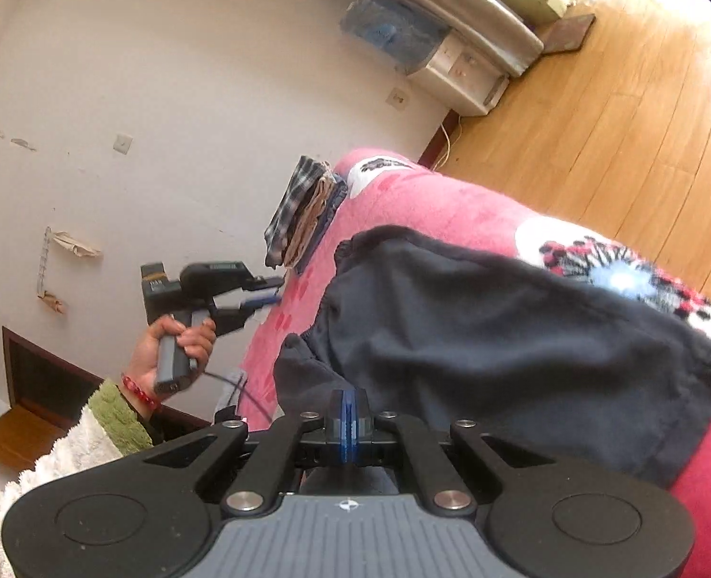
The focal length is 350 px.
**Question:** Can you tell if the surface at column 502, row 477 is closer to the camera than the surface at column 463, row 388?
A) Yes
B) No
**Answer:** A)

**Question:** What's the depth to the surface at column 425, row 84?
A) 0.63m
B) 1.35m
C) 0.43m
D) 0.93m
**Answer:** B)

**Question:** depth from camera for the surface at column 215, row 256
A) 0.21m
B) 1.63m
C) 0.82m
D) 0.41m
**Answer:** B)

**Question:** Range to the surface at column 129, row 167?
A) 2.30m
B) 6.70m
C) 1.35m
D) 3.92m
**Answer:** C)

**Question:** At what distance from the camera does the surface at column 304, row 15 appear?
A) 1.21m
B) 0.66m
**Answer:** A)

